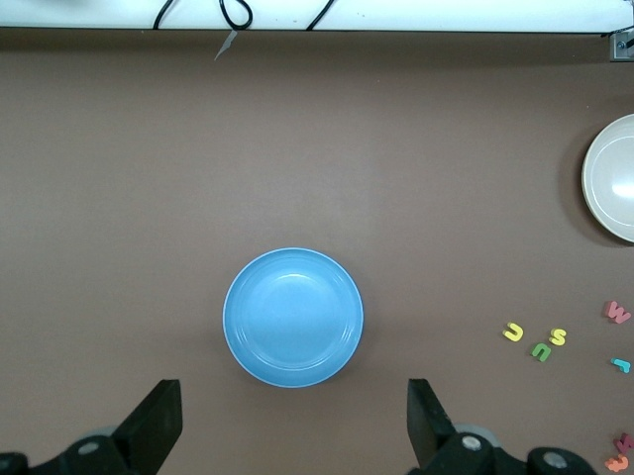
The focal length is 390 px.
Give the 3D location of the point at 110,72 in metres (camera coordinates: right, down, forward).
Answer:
(-0.311, -0.251, 0.564)

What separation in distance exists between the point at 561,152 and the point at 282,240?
17.63 inches

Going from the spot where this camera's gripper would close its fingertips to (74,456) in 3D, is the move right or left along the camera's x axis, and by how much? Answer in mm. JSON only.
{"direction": "left", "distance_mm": 54}

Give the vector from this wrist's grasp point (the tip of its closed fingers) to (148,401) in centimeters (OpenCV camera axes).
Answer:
(-4.9, -0.8, -3.4)

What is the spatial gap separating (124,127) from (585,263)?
28.58 inches

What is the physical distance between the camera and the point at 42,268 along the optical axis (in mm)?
553

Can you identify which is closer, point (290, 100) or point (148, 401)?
point (148, 401)

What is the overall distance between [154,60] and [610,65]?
700 mm

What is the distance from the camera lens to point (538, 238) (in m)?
0.58

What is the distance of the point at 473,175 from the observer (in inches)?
22.83

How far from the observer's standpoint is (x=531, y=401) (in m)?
0.57

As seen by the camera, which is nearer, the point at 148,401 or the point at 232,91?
the point at 148,401

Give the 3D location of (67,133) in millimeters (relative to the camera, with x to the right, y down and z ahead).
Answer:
(-371, -160, 559)

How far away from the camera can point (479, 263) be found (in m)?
0.58

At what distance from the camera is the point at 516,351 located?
576mm

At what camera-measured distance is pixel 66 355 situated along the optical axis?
551 mm

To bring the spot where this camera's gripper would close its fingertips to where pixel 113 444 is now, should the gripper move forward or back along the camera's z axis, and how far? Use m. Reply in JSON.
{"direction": "back", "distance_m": 0.059}

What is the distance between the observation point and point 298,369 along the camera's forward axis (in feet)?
1.81

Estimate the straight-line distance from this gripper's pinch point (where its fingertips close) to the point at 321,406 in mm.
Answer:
437

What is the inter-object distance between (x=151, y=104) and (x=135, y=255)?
22.5cm

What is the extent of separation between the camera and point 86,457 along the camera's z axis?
99 mm

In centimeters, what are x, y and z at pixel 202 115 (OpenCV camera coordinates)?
(-17.4, -18.8, 56.7)

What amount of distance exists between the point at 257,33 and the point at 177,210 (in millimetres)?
292

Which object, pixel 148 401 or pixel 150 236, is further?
pixel 150 236

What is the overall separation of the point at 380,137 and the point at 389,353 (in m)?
0.32
